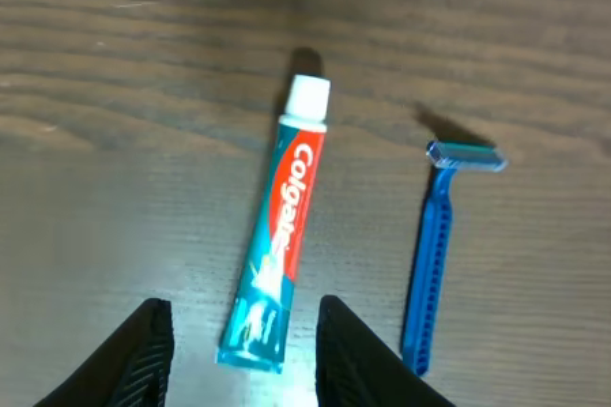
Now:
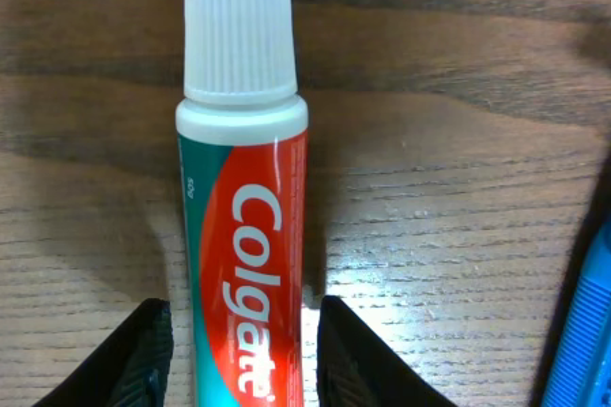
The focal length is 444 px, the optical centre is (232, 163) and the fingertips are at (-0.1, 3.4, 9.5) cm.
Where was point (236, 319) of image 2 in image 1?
[283, 201]
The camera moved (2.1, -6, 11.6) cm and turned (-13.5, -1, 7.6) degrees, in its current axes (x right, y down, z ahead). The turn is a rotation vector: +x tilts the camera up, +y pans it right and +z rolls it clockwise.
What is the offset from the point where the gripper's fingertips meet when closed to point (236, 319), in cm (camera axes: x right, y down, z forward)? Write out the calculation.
Match in image 1: (283, 201)
Lens distortion: small
Without the rotation = (283, 201) rotated by (13.5, 1, -7.6) degrees = (289, 88)
Disparity in y = 88 − 319 = -231 px
Pixels from centre = 88 − 163 = -75 px
Depth = (focal length × move down − pixels from centre × move ahead) / disparity = (444 × (-6) − (-75) × 11.6) / (-231) = (-2664 − (-870)) / (-231) = -1794 / (-231) = 7.8 cm
Right of the camera = (x − centre x) × depth / focal length = (236 − 232) × 7.8 / 444 = 0.1 cm
Down from the camera = (y − centre y) × depth / focal length = (319 − 163) × 7.8 / 444 = 2.7 cm
From the fingertips = (right, down, depth) − fingertips = (0.1, 2.7, 7.8) − (-0.1, 3.4, 9.5) = (0.2, -0.7, -1.7) cm
Would the fingertips close on that exact spot? maybe
